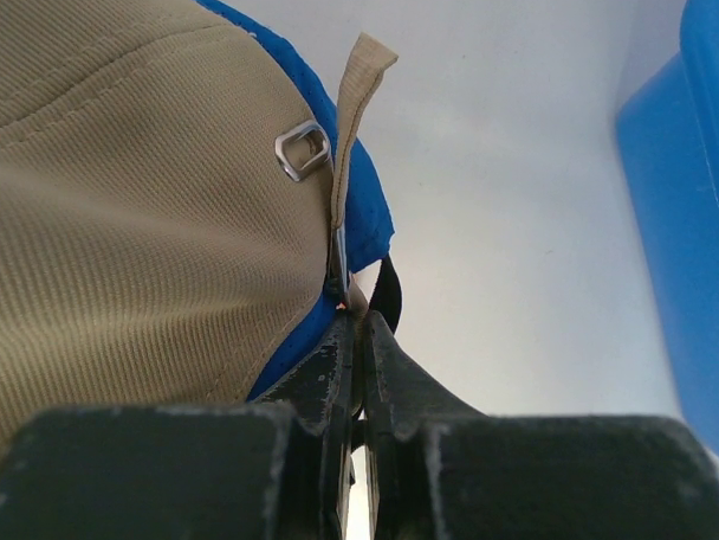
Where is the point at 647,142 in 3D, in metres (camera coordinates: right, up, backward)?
(0.176, 0.078, -0.277)

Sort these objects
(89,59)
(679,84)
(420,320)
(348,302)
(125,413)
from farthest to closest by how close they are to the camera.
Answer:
1. (420,320)
2. (679,84)
3. (348,302)
4. (89,59)
5. (125,413)

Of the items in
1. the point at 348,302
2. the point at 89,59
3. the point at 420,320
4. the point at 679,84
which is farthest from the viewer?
the point at 420,320

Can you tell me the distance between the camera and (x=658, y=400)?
32.4cm

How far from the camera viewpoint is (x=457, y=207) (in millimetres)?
323

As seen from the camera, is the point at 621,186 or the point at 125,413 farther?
the point at 621,186

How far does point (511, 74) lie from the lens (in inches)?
12.73

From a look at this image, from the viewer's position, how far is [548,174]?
323 mm

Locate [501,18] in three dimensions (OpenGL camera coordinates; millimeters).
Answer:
(101, 179, -323)

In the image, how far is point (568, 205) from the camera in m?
0.32

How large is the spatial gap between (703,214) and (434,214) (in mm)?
153

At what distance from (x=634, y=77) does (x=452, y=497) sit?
1.252ft

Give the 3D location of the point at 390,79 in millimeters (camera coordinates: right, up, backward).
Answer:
(22, 133, -322)

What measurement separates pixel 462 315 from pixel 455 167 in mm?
104

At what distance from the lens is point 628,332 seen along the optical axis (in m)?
0.32

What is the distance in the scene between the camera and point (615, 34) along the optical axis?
0.32m

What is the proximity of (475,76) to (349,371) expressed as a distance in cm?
29.0

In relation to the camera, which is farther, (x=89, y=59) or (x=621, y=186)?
(x=621, y=186)

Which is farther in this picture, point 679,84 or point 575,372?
point 575,372

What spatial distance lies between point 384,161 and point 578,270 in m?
0.16

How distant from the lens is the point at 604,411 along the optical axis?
32.4 cm

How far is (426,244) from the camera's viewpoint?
0.32 metres

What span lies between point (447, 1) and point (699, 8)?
16.8 cm
